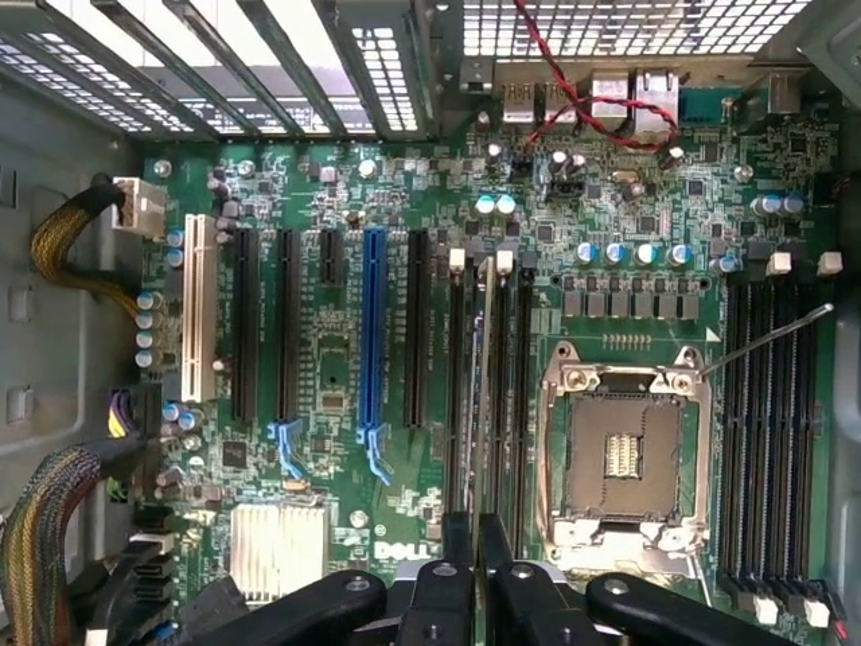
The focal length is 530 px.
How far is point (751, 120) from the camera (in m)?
0.225
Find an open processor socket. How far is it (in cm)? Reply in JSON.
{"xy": [626, 452], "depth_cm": 24.1}
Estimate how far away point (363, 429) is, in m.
0.237
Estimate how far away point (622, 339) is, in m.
0.242
